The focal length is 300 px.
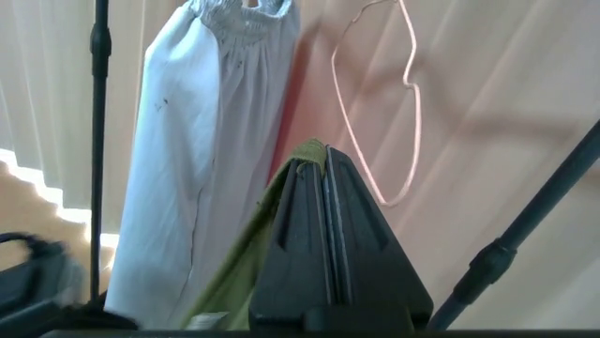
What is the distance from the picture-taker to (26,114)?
86.2cm

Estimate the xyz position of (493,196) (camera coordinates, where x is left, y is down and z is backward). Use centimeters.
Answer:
(-34.2, 4.9, -52.7)

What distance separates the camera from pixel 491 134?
49.1cm

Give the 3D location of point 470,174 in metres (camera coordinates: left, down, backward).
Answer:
(-0.301, 0.010, -0.528)

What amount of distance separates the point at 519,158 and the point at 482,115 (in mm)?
95

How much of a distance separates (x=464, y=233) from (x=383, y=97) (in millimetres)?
301

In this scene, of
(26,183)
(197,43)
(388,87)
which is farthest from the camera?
(26,183)

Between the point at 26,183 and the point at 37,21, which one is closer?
the point at 37,21

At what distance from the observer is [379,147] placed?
57.1 cm

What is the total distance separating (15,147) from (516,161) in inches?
52.91

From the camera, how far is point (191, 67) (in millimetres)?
365

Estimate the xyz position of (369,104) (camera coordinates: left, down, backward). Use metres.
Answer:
(-0.128, -0.114, -0.543)

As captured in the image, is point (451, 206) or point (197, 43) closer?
point (197, 43)

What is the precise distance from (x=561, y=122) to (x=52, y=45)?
1.052 meters

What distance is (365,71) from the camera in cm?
52.1

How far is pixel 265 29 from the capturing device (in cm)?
46.9

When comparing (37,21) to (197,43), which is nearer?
(197,43)

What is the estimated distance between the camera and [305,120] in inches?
24.51

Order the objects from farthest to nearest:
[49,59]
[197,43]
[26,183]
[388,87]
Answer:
[26,183], [49,59], [388,87], [197,43]

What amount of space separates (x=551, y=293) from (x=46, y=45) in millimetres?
1233

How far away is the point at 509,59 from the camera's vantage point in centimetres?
44.3

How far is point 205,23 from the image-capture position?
366 millimetres

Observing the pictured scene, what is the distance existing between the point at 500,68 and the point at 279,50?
0.346 m
